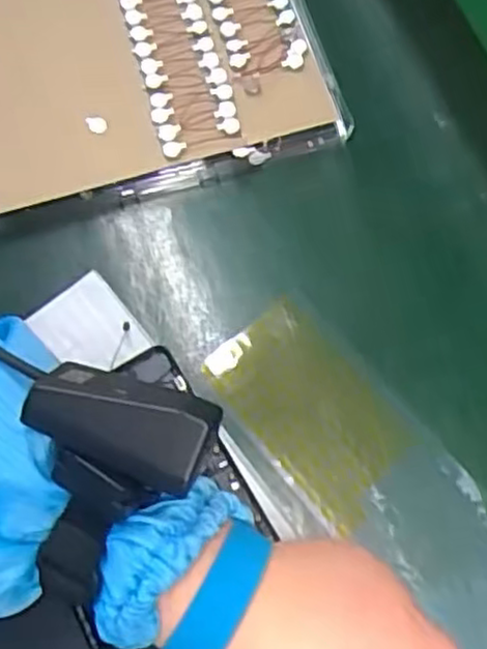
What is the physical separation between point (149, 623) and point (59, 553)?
44 millimetres

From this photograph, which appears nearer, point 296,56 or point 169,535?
point 169,535

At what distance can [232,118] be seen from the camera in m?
0.409

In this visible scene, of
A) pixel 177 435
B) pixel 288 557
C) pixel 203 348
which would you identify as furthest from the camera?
pixel 203 348

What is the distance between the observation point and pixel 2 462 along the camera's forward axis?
0.281m

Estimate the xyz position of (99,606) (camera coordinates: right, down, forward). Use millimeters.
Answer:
(-55, 107, 287)

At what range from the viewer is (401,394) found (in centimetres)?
38.3

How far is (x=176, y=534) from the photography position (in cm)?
28.5

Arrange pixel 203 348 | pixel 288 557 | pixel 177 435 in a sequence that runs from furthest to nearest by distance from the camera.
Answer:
pixel 203 348 > pixel 288 557 > pixel 177 435

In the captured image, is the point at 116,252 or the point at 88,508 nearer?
the point at 88,508

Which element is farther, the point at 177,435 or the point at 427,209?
the point at 427,209

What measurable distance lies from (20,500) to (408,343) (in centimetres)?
21.4

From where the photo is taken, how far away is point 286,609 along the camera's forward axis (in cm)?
28.3

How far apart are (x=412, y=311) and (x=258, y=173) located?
0.116m

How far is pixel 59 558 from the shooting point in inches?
11.46

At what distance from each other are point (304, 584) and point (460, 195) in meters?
0.223

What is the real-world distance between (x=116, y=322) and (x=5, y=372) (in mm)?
88

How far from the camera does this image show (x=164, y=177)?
0.404 meters

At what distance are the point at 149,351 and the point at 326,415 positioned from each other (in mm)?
96

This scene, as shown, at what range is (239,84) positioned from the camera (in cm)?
41.7

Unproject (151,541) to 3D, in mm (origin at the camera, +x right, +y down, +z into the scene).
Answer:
(-35, 82, 281)

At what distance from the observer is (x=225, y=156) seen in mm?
407

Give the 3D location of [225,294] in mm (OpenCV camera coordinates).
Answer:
(-10, -17, 399)
